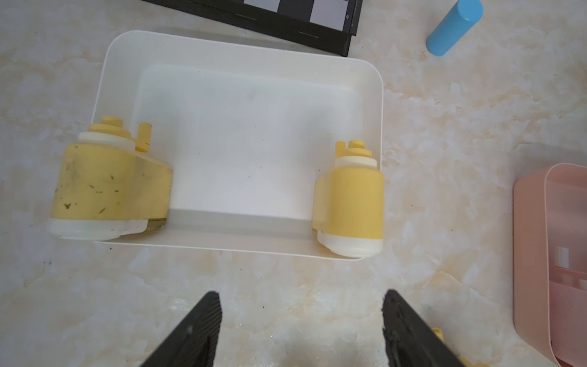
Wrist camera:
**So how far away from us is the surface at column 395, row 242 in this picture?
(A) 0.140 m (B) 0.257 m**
B

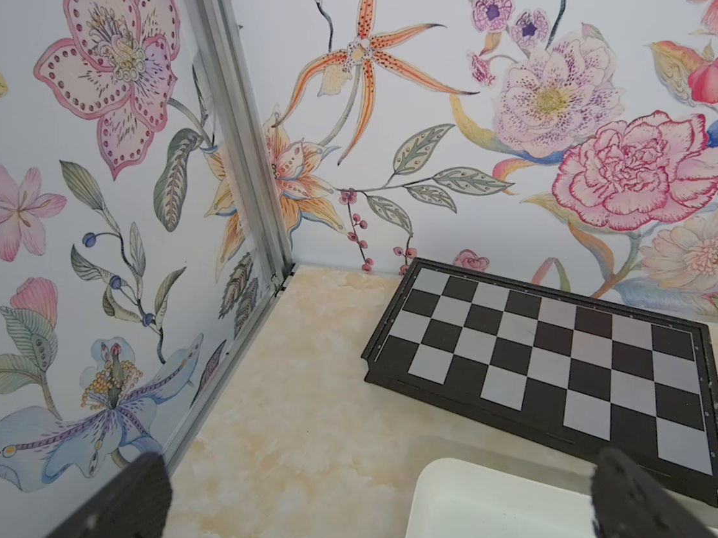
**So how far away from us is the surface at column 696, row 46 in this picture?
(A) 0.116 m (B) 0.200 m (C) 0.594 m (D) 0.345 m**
D

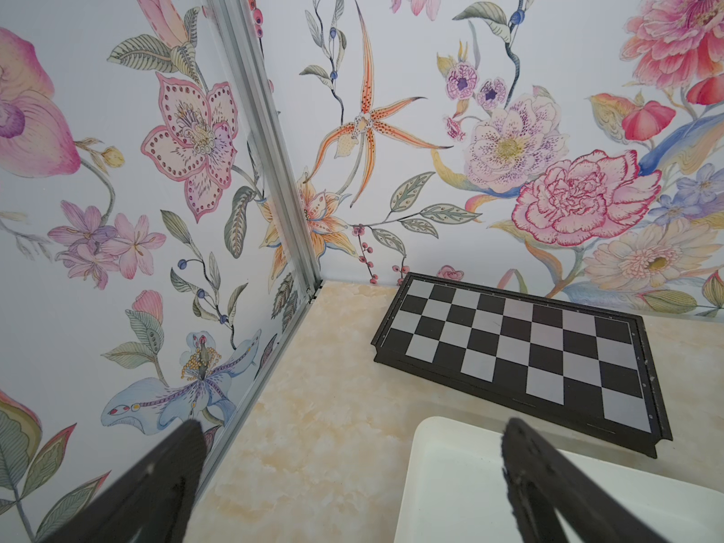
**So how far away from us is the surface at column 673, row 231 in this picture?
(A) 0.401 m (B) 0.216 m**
A

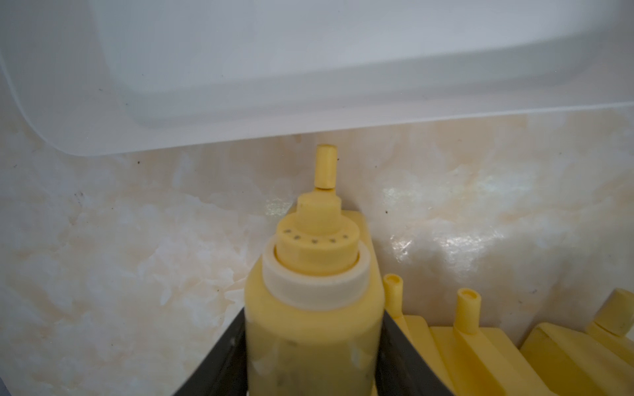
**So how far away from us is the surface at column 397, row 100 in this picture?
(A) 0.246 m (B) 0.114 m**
B

